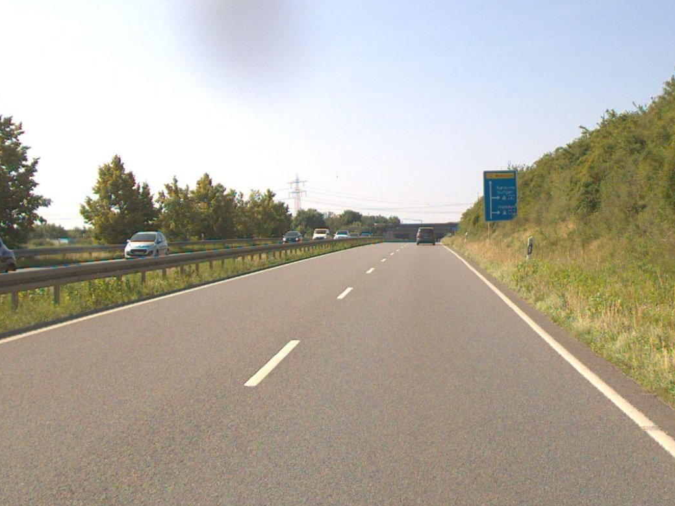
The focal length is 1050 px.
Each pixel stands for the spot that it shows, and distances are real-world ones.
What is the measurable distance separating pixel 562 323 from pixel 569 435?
885cm

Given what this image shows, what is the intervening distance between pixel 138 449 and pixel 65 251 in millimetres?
46883

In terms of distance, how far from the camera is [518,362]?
39.4ft

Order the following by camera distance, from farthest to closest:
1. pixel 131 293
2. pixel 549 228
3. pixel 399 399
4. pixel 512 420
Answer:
1. pixel 549 228
2. pixel 131 293
3. pixel 399 399
4. pixel 512 420

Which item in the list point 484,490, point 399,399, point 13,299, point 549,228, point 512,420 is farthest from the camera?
point 549,228

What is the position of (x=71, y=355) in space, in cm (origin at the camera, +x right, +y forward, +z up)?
(-307, 1260, -114)

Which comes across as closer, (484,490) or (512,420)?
(484,490)

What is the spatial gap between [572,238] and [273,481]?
37517 mm

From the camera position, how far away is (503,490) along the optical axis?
621cm

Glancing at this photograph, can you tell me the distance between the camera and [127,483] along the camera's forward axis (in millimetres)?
6438

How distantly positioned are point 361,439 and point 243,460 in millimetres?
974

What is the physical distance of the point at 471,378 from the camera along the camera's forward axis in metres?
10.5

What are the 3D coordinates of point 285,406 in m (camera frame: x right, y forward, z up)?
(-0.43, 8.97, -1.24)

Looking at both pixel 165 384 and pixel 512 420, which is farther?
pixel 165 384

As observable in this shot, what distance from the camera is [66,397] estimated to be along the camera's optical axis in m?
9.51

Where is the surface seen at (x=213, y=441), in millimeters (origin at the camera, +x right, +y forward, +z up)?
(-870, 7559, -1266)

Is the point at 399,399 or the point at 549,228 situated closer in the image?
the point at 399,399

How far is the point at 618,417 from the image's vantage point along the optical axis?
843 cm

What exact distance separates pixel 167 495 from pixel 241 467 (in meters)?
0.71

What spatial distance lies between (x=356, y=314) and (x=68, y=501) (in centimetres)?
1244

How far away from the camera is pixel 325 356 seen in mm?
12341

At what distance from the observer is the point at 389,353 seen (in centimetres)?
1255

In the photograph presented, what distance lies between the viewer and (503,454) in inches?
283
